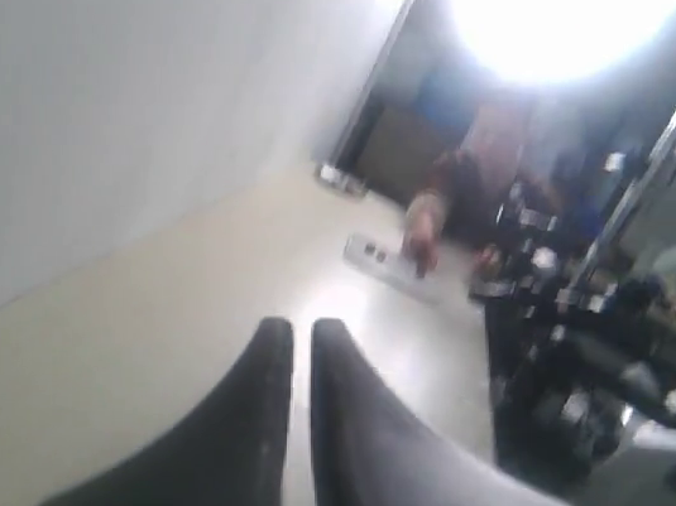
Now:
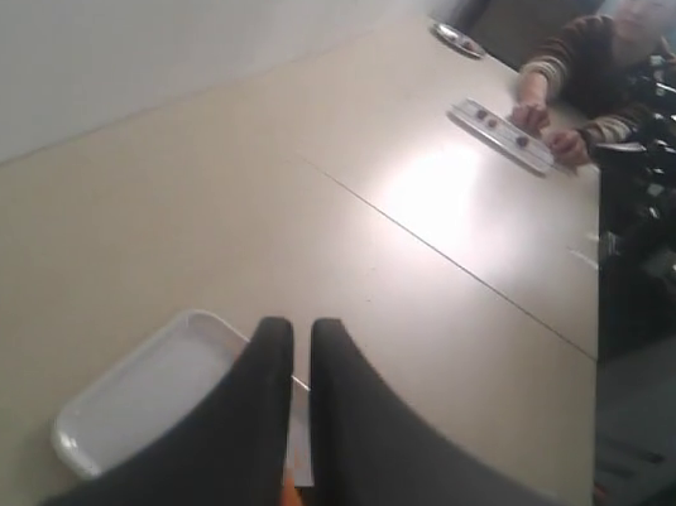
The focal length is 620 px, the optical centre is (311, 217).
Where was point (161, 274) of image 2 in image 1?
[11, 503]
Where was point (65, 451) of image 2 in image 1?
out of view
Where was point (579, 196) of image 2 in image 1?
[469, 331]
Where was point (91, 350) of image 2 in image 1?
out of view
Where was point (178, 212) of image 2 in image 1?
[37, 419]
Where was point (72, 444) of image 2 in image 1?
out of view
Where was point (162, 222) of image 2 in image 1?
[16, 435]
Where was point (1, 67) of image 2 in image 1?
out of view
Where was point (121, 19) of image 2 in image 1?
out of view
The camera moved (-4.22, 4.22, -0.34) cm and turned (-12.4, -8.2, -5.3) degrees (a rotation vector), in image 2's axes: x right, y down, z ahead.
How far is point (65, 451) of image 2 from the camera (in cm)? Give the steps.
In image 1: out of view, so can't triangulate
Estimated depth ≈ 43.1 cm
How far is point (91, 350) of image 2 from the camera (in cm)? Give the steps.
In image 1: out of view, so can't triangulate
Estimated depth ≈ 50.3 cm
